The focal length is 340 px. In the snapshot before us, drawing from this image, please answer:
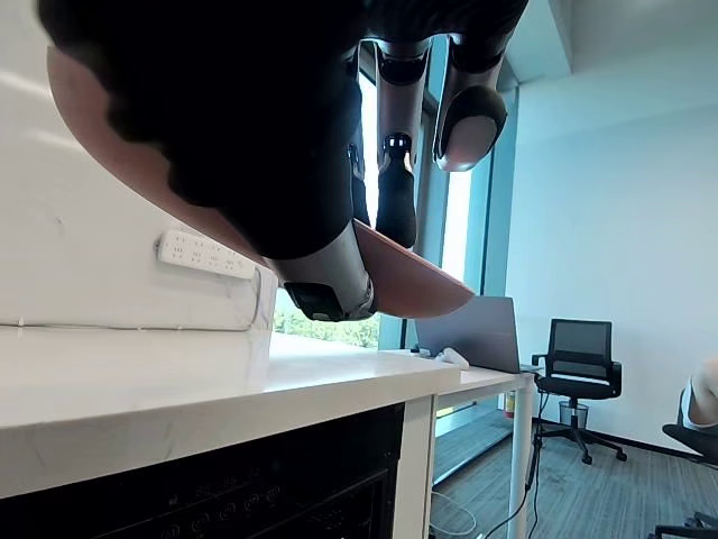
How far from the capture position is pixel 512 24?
79mm

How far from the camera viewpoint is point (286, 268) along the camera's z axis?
0.07m

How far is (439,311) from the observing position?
10.9 centimetres

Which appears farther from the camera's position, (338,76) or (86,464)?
(86,464)

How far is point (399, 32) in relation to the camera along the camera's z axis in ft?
0.22

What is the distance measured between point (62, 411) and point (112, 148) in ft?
0.42

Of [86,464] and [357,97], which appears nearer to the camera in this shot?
[357,97]

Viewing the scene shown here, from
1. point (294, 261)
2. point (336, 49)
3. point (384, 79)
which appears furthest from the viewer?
point (384, 79)

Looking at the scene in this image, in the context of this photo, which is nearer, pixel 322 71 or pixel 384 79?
pixel 322 71

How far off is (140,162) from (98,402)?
0.14 meters

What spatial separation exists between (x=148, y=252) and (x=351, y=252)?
2.314ft

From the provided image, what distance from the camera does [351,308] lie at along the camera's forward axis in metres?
0.10

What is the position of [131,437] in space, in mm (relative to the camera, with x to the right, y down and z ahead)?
(-94, 66, 145)

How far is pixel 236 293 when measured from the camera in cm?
79.0

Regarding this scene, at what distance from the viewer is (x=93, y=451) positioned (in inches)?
5.31

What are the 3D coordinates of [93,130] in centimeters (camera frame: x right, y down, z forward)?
(-4.6, -2.7, 6.0)

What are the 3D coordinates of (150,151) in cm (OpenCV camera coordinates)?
(-3.8, -2.5, 6.4)

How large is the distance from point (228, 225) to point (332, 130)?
3.2cm

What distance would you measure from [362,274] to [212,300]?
2.404ft

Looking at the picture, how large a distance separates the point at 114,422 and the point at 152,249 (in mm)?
614

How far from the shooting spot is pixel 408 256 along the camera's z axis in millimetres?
99

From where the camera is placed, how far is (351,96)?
4.8cm

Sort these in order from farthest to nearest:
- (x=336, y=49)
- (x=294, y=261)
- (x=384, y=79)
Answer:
(x=384, y=79), (x=294, y=261), (x=336, y=49)
